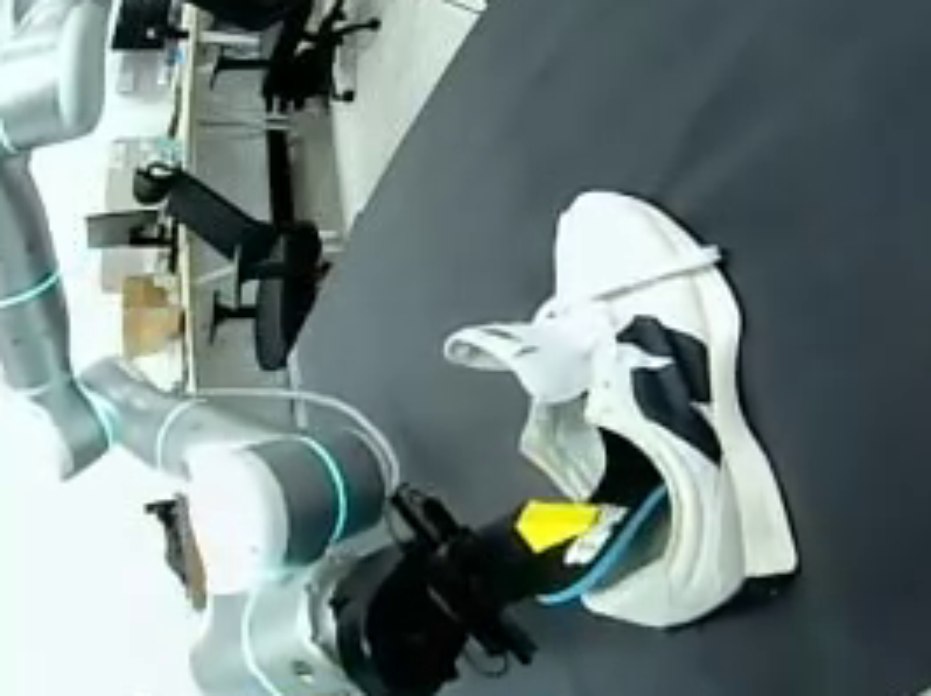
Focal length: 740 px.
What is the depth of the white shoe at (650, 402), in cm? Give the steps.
Real size ≈ 13.9 cm
Edges: (537, 467), (735, 355)
Size in pixels = sqrt((735 - 537)^2 + (467 - 355)^2) = 227 px
Depth = focal length * real size / size in pixels = 740 * 13.9 / 227 = 45.3 cm
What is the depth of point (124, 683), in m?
2.668
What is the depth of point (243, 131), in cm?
392.0
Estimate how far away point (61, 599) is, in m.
2.630
